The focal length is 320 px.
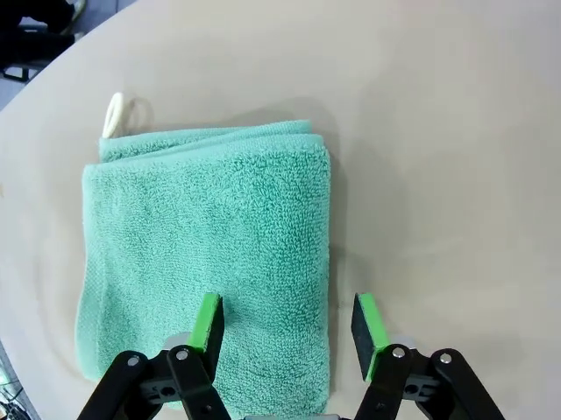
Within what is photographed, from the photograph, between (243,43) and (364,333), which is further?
(243,43)

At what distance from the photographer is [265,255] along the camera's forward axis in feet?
0.460

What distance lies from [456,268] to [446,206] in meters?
0.033

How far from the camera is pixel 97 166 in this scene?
0.596 feet

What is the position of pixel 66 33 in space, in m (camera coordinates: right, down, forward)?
(-1.311, -1.106, 1.369)

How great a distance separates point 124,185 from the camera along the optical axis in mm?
174

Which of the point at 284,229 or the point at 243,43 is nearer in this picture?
the point at 284,229

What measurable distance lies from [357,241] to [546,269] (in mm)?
108

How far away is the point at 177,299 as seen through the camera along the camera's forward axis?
0.163 metres

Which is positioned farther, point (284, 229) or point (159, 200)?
point (159, 200)

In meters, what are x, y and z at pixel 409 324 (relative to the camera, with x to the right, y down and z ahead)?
(0.069, 0.059, 0.156)

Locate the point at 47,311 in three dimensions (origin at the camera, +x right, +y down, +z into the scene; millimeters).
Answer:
(-284, 117, 298)

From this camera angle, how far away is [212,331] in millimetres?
117

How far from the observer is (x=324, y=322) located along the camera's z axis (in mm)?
150

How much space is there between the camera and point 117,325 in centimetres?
17.0

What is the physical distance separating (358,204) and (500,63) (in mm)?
104

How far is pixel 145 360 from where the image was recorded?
9.1cm

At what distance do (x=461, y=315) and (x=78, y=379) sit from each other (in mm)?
425

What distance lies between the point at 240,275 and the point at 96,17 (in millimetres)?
1895

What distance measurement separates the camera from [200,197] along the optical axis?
0.150 metres

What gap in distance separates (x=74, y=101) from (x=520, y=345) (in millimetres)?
363
